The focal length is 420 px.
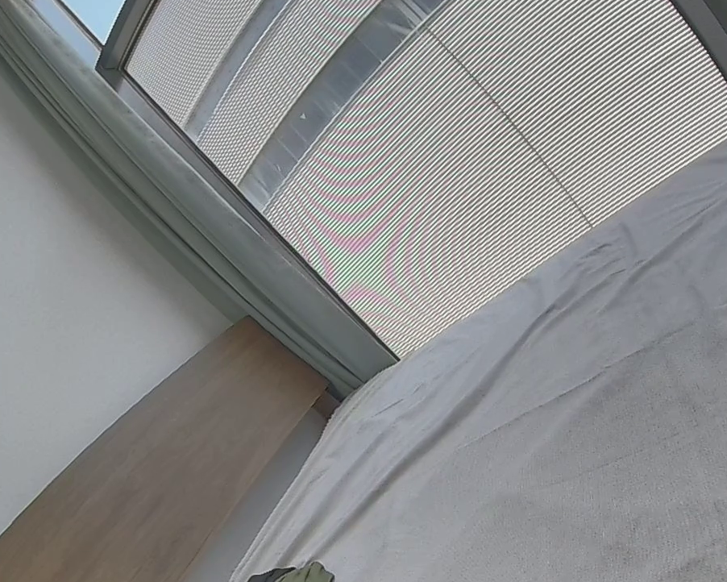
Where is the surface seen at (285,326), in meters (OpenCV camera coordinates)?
(-0.268, 0.114, 1.460)

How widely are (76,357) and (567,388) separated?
1270mm

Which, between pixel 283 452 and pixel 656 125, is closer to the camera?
pixel 656 125

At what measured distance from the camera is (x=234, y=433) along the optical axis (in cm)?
119.8

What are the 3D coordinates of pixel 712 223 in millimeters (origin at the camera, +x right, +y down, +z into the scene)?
(503, -131, 496)

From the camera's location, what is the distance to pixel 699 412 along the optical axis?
0.264 metres

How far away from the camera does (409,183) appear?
1246 mm

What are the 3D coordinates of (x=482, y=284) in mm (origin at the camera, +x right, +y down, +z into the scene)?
(357, -26, 1252)

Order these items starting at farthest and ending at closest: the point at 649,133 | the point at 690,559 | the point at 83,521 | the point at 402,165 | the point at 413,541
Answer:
the point at 402,165 > the point at 649,133 > the point at 83,521 > the point at 413,541 > the point at 690,559

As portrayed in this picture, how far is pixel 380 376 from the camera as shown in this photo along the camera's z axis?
138.5 centimetres

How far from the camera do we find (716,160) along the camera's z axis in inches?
26.67

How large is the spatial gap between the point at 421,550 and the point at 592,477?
0.741 feet

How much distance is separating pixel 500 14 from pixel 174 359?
135.9 cm

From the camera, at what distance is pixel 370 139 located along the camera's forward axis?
4.114ft

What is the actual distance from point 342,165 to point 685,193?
946 millimetres

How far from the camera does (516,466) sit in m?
0.412

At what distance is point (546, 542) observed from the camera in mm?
286

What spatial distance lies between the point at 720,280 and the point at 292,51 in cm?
128.6

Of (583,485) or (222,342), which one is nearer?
(583,485)

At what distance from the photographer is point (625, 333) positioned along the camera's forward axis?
45.6cm

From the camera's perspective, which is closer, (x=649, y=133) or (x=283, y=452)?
(x=649, y=133)

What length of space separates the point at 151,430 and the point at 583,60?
1.480m

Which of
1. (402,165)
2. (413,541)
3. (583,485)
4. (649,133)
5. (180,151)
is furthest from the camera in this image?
(180,151)
